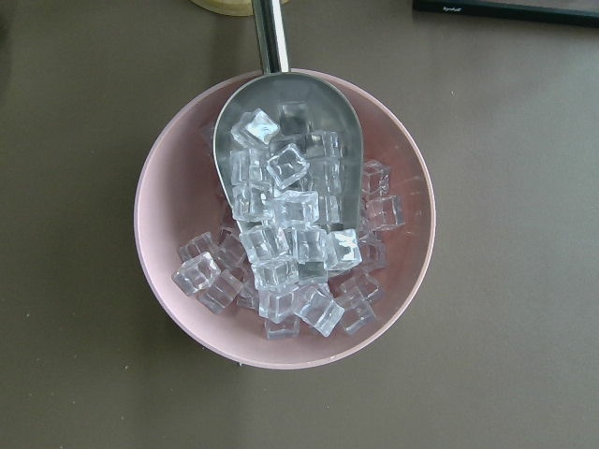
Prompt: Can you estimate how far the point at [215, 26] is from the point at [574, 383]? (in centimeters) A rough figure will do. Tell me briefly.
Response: Straight-line distance, the point at [574, 383] to the point at [215, 26]: 45 cm.

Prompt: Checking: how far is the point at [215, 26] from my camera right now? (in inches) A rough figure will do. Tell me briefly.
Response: Seen from the camera, the point at [215, 26] lies at a depth of 15 in.

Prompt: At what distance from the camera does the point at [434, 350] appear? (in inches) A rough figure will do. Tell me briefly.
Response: The depth of the point at [434, 350] is 15 in.

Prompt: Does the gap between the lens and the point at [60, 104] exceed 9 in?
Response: yes

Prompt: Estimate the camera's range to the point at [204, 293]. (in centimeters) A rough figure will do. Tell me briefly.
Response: The point at [204, 293] appears at a camera distance of 32 cm.

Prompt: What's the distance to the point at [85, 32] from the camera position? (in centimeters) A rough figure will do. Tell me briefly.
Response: From the lens, the point at [85, 32] is about 39 cm away.

